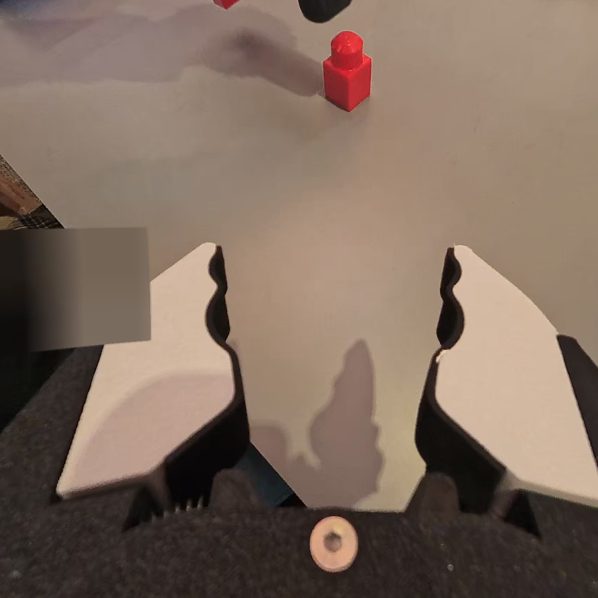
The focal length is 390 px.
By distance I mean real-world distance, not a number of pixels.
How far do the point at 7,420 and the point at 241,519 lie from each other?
1.018 ft

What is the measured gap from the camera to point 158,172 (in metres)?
0.355

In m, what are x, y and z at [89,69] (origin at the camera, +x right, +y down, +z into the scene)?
(-0.215, -0.241, 0.417)

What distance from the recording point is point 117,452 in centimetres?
6.8

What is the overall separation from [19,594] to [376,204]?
30.2cm

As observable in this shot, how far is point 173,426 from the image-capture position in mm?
71

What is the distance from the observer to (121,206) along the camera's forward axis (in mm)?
347

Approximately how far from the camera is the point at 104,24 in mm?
442

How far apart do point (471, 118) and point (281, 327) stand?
25.5 centimetres

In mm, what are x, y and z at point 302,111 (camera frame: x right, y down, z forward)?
(5, -179, 360)

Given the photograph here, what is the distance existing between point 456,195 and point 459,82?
13.3 centimetres

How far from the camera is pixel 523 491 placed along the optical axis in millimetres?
58

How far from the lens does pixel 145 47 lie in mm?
420

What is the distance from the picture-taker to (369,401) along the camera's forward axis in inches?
10.31

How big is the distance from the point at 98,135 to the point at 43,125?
2.33 inches

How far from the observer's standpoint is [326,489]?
24.8 centimetres

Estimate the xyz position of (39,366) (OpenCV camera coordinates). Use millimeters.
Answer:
(-188, 48, 313)
